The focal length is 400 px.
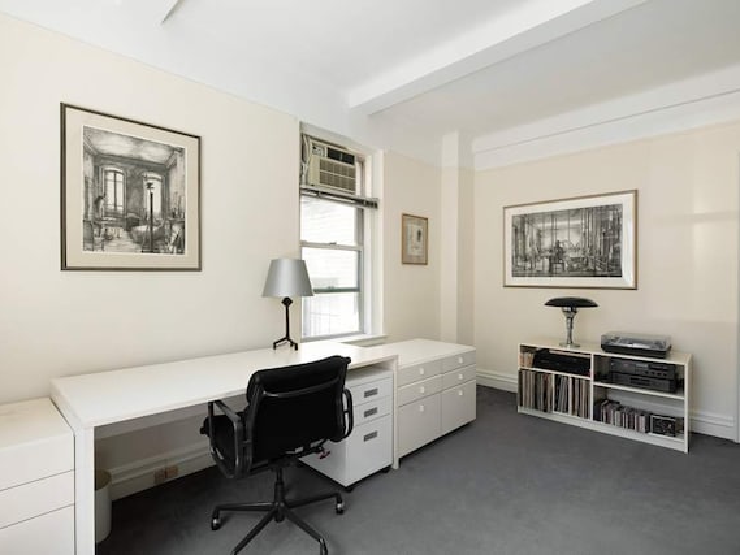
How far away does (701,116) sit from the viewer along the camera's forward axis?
315 cm

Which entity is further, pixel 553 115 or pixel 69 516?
pixel 553 115

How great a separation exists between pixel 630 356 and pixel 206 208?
331 cm

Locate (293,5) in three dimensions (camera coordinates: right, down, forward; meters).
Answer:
(-0.44, -1.55, 2.27)

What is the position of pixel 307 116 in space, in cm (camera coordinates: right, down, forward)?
(-48, -124, 305)

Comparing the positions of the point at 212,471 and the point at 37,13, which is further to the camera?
the point at 212,471

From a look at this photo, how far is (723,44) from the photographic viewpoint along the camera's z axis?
262 cm

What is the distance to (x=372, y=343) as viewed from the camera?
3672mm

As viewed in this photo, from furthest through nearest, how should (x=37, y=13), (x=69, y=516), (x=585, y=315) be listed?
(x=585, y=315), (x=37, y=13), (x=69, y=516)

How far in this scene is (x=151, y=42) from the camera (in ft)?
7.49

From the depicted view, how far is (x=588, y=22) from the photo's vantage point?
2170 mm

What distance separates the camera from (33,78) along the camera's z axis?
1.93 meters

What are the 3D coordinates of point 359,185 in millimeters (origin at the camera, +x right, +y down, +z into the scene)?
(-99, -876, 3764)

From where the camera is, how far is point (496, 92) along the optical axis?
3344 millimetres

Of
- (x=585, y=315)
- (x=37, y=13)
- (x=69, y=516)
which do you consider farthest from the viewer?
(x=585, y=315)

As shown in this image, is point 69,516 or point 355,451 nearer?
point 69,516

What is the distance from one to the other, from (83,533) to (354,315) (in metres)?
2.56

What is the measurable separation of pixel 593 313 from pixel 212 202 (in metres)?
3.45

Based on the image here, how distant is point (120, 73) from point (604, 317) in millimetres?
4127

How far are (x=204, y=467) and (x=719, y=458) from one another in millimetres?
3535

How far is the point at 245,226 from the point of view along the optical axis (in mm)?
2727

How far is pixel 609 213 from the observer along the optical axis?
3.61m

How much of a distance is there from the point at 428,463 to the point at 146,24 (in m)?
3.22
